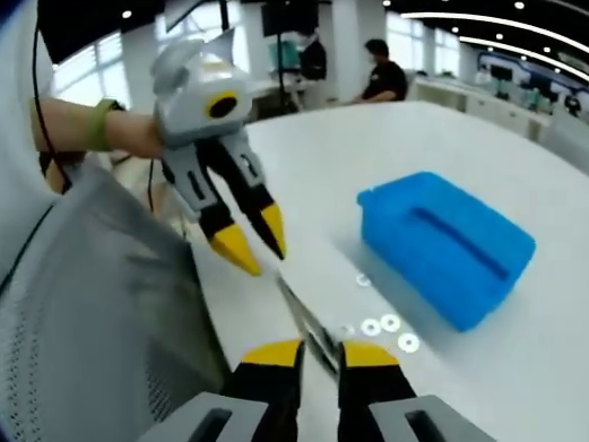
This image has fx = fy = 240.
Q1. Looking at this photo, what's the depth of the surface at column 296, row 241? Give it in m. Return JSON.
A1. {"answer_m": 0.271}

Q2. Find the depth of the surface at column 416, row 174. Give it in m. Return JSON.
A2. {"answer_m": 0.261}

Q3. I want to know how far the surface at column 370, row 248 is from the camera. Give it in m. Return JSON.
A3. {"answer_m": 0.248}

